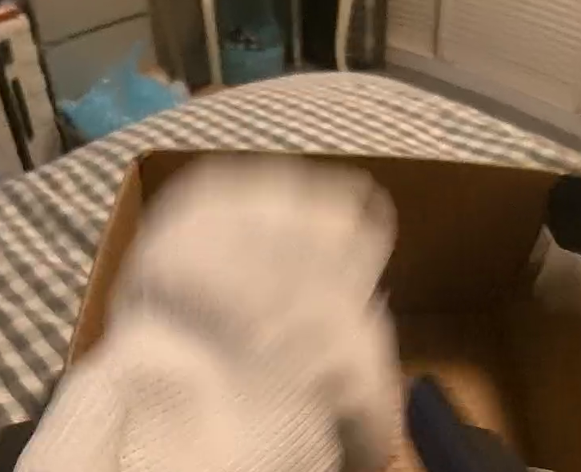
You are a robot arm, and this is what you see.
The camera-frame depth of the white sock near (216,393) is 9.2 cm.
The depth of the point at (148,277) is 10.6 cm.
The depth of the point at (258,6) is 209.4 cm.
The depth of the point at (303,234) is 11.8 cm.
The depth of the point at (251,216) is 11.7 cm.
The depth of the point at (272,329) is 10.2 cm.
